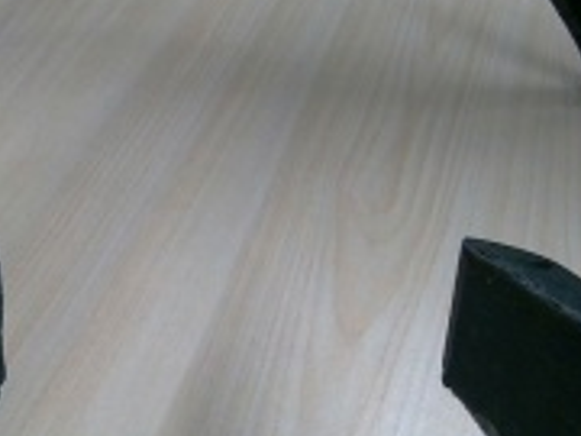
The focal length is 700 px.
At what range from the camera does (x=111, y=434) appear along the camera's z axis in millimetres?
163

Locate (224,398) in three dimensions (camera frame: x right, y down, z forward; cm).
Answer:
(-1.7, 4.6, 17.8)

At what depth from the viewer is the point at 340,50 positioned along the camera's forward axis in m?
0.29

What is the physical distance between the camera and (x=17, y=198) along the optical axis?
20.0 centimetres

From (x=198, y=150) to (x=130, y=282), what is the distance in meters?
0.06

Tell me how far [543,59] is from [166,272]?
201mm

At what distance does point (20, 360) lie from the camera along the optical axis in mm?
168

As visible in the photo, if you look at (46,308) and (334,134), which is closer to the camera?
(46,308)

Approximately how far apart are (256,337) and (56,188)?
0.08 m

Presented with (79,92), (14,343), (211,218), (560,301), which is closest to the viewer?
(560,301)

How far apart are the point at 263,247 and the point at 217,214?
1.8cm

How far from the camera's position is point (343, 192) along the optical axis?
0.778 ft

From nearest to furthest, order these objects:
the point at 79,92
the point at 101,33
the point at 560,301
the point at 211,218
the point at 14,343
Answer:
the point at 560,301 → the point at 14,343 → the point at 211,218 → the point at 79,92 → the point at 101,33

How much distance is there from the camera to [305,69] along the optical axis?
0.28 meters

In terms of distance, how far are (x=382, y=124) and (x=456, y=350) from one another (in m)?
0.17

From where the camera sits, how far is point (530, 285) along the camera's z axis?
0.299ft

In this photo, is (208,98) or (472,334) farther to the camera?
(208,98)

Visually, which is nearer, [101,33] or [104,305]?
[104,305]

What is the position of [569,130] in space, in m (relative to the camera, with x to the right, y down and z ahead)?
(0.103, -0.033, 0.289)

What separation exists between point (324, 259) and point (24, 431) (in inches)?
3.96

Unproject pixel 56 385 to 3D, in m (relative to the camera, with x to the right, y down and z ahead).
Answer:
(-0.058, 0.042, 0.166)

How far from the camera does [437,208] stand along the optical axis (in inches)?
9.56

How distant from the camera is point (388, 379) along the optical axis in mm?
195
